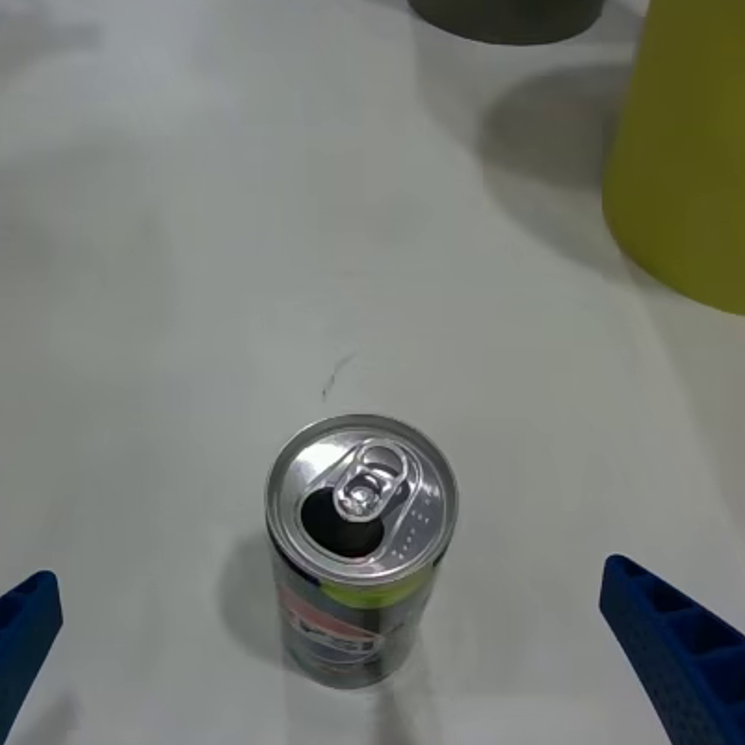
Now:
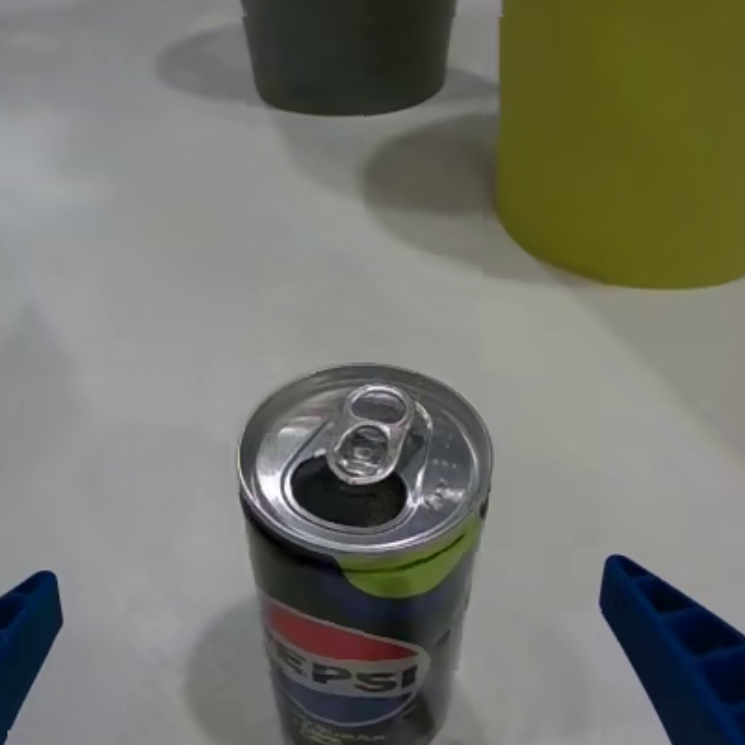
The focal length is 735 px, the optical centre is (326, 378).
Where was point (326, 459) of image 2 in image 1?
[332, 493]
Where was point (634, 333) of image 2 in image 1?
[688, 355]
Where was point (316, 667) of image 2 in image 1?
[302, 623]
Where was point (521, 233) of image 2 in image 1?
[616, 223]
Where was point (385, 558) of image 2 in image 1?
[354, 584]
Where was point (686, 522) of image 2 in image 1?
[661, 551]
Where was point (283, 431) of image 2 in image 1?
[307, 460]
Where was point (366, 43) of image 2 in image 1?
out of view
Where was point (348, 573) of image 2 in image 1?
[325, 587]
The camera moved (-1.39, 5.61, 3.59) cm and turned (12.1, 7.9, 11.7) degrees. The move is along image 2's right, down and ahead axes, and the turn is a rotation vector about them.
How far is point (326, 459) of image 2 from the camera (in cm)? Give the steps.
Match in image 1: (332, 493)
Lens distortion: small
Corrected for the turn = (332, 493) rotated by (-12.1, -7.9, -11.7) degrees = (269, 667)
Disparity in y = 667 - 459 = 208 px
Pixels from centre = 667 - 378 = 289 px
Depth = (focal length * move down - pixels from centre * move ahead) / disparity = (735 * 5.61 - 289 * 3.59) / 208 = (4123.35 - 1037.51) / 208 = 3085.84 / 208 = 14.8 cm
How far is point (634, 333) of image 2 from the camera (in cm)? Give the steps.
Match in image 1: (688, 355)
Lens distortion: small
Corrected for the turn = (688, 355) rotated by (-12.1, -7.9, -11.7) degrees = (575, 448)
Disparity in y = 448 - 333 = 115 px
Pixels from centre = 448 - 378 = 70 px
Depth = (focal length * move down - pixels from centre * move ahead) / disparity = (735 * 5.61 - 70 * 3.59) / 115 = (4123.35 - 251.3) / 115 = 3872.05 / 115 = 33.7 cm
